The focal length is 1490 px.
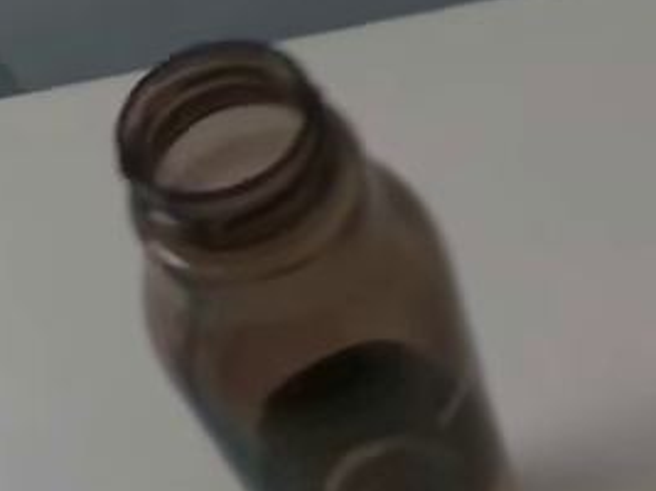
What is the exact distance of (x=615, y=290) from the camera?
1.587ft

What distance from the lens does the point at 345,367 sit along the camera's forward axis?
0.975 feet

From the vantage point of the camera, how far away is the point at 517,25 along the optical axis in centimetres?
55.5

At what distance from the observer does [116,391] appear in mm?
497

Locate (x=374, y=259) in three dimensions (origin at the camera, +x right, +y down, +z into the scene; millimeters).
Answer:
(9, 3, 288)

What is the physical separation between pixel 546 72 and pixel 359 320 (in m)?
0.270

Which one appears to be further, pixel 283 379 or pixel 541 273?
pixel 541 273

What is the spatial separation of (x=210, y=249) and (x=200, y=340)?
1.05 inches

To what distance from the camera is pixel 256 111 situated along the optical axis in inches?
11.08

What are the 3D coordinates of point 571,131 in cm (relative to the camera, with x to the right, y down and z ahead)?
(8.3, -4.0, 52.3)

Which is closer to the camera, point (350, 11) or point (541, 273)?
point (541, 273)

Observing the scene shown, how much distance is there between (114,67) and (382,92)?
27.6 cm

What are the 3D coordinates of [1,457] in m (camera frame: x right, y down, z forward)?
(-0.108, 0.070, 0.492)

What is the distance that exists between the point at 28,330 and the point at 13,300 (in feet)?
0.049

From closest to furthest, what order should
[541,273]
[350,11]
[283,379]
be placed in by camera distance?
1. [283,379]
2. [541,273]
3. [350,11]

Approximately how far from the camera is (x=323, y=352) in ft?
0.965

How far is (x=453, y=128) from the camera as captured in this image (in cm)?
53.3

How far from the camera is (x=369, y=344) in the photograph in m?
0.296

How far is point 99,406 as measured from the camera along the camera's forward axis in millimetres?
495

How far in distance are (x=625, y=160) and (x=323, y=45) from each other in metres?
0.124

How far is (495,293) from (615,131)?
0.076 meters

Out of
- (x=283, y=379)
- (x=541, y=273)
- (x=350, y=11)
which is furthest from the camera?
(x=350, y=11)
